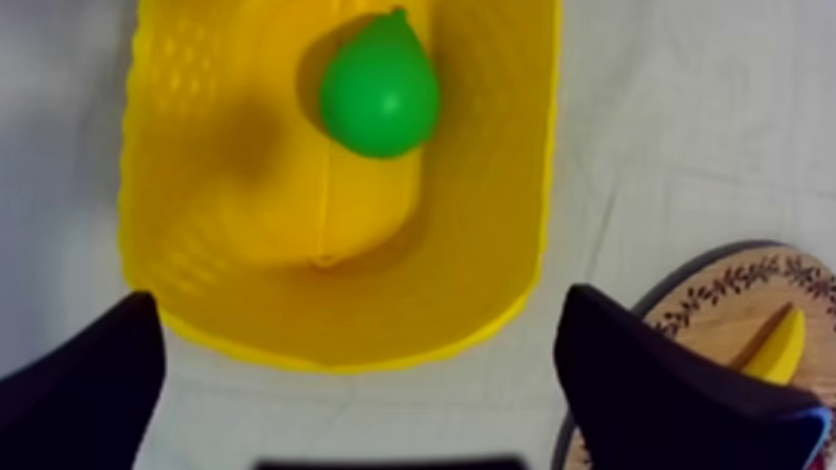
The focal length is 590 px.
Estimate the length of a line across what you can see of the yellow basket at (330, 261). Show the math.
Actual size ~ 19.1 cm
Opposite edges: (124, 127), (551, 148)
Size in pixels = sqrt((551 - 124)**2 + (148 - 127)**2) = 428 px
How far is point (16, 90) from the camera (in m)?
0.350
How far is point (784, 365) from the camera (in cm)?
35.4
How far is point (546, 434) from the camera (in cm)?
38.5
